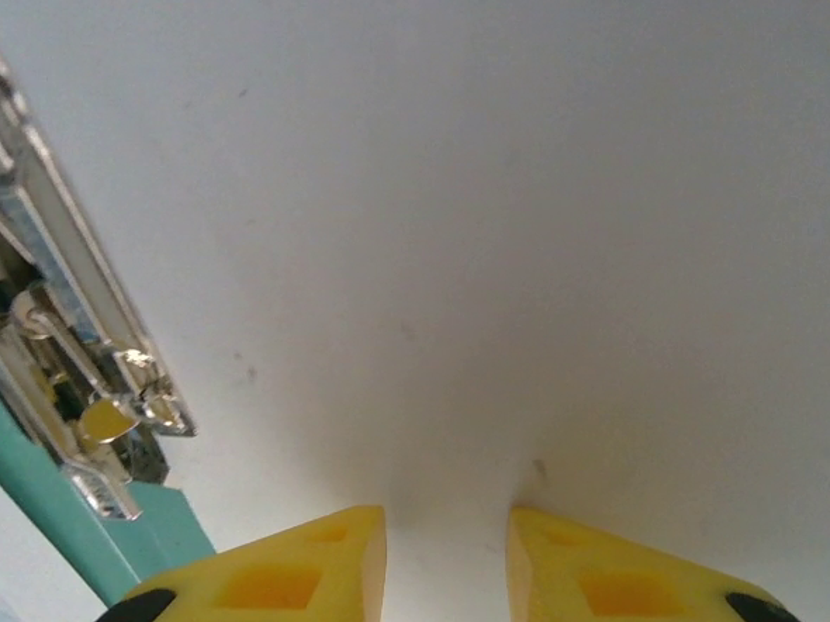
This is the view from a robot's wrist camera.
How far left or right should I steer the arm to line up with the metal clip located at [83, 380]? Roughly is fine. Tell me briefly.
7 cm to the left to line up with the metal clip located at [83, 380].

How much distance separates the camera from the metal clip located at [83, 380]? Roughly is fine. Tell me briefly.
10 cm or so.

